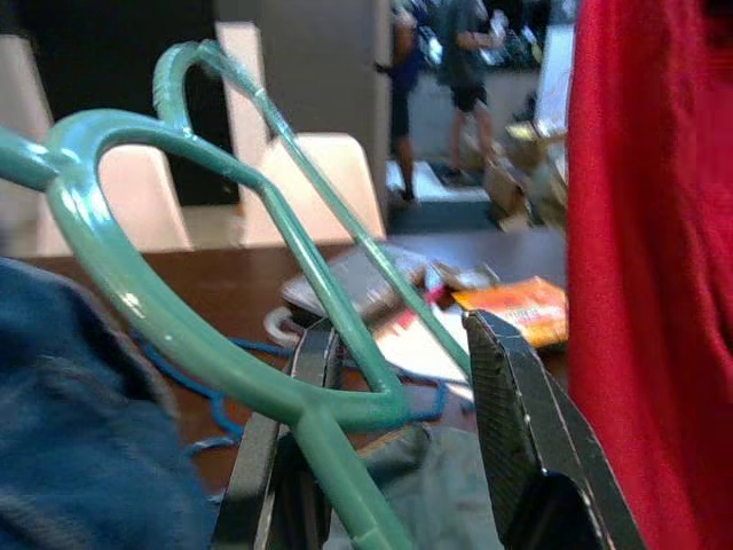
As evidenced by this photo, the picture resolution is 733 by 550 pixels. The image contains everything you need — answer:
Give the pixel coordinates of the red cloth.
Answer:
(654, 262)

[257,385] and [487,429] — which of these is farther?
[487,429]

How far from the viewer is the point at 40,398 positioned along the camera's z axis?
0.196m

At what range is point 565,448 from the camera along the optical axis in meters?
0.068

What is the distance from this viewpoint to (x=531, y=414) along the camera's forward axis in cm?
7.3

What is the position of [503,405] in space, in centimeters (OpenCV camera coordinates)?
(2.3, 2.3, 8.1)

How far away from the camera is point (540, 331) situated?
46.4 cm

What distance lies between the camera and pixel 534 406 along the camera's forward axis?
0.243 feet

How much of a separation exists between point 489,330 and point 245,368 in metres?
0.053

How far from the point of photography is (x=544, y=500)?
67 mm

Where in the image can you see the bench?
(253, 287)

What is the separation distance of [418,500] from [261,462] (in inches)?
9.71

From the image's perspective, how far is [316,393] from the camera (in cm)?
7.1

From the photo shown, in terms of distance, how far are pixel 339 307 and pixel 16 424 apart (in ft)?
0.508

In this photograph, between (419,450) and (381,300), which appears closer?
(419,450)

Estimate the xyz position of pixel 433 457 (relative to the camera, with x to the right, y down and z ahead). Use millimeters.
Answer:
(41, 122, 308)

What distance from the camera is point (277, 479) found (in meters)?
0.066

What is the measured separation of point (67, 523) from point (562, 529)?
0.173 meters
